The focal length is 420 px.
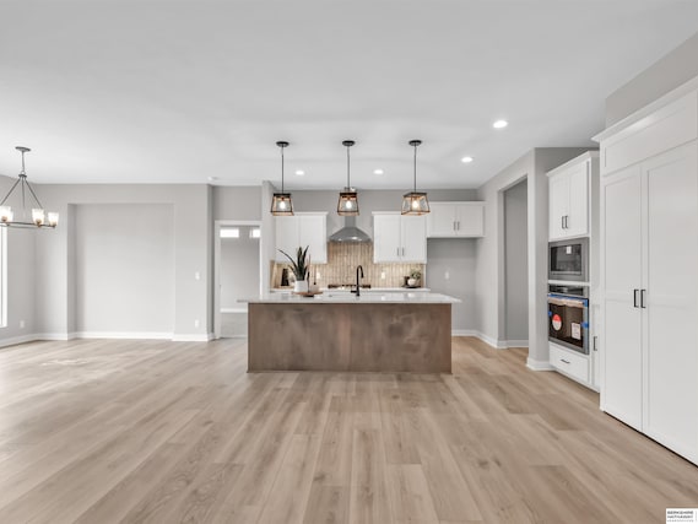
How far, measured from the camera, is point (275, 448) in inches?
114

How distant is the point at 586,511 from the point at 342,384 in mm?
2727

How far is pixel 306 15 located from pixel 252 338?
3722mm

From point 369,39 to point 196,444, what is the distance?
9.85 ft

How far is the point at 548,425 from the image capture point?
11.2 feet

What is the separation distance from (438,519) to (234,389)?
2782 mm

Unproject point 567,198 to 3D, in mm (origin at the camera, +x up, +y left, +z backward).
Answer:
(714, -2438, -4848)

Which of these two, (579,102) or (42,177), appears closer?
(579,102)

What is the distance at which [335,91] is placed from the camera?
358cm

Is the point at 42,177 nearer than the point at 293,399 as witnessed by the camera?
No

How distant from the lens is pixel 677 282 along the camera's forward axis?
286cm

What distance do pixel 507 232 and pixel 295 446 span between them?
17.2 ft

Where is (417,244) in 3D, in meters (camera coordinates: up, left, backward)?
(0.31, -1.23, -7.69)

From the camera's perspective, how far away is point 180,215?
726 centimetres

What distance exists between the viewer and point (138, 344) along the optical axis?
6858 millimetres

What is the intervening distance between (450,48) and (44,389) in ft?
16.0

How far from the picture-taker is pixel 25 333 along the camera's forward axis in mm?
6946

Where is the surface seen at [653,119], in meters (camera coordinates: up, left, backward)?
(1.01, -2.16, -3.10)

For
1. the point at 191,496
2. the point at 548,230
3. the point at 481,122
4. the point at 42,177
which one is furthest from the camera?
the point at 42,177

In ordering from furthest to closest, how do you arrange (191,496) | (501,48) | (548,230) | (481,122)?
(548,230), (481,122), (501,48), (191,496)

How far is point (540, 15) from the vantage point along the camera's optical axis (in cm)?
259

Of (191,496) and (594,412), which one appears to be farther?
(594,412)

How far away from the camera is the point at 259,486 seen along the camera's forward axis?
237 centimetres
